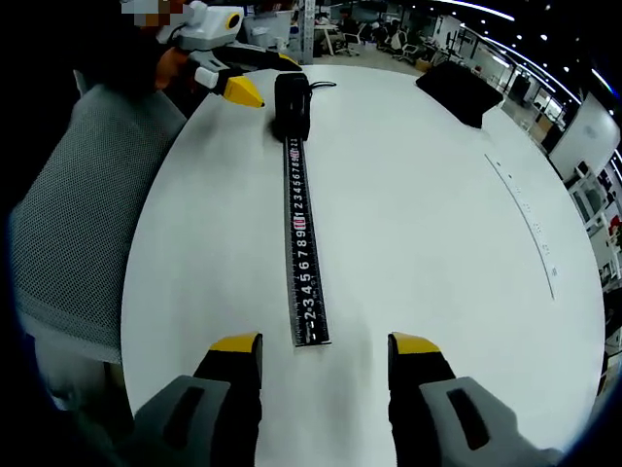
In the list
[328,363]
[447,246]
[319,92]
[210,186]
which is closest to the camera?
[328,363]

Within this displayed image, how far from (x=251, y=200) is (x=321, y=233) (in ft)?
0.270

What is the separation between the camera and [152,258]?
17.1cm

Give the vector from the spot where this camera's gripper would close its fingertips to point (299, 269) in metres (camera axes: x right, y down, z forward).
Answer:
(-0.018, -0.038, 0.034)

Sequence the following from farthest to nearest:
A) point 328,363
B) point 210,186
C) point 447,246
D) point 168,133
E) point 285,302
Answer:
point 168,133
point 210,186
point 447,246
point 285,302
point 328,363

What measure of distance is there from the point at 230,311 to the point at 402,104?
1.496ft

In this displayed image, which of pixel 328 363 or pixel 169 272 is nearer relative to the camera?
pixel 328 363

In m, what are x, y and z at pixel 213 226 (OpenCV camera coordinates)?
(-0.107, -0.013, 0.190)

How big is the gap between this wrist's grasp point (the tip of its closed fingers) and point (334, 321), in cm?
2.8

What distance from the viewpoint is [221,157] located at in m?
0.241

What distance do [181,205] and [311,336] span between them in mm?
202

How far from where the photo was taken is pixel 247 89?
0.522ft

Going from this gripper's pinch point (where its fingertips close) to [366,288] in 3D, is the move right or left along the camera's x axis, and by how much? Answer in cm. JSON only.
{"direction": "right", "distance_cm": 3.6}

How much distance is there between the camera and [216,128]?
0.279 m

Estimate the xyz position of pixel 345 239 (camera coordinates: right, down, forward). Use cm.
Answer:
(2.5, 0.1, 18.6)

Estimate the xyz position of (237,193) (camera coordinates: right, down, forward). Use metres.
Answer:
(-0.088, -0.050, 0.210)

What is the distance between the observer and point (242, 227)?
0.624ft

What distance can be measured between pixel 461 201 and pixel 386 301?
0.169m

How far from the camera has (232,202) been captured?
20.4 cm

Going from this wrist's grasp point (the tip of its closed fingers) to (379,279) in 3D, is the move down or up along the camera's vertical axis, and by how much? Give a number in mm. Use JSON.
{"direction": "up", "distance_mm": 27}

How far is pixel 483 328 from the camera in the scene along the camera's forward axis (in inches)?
5.65

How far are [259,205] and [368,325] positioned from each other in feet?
0.497

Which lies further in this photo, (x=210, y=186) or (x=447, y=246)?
(x=210, y=186)

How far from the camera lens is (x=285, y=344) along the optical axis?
14.3 cm

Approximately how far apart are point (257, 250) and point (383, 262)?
113 mm

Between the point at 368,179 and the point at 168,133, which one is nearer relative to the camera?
the point at 368,179

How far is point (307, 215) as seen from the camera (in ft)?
0.607
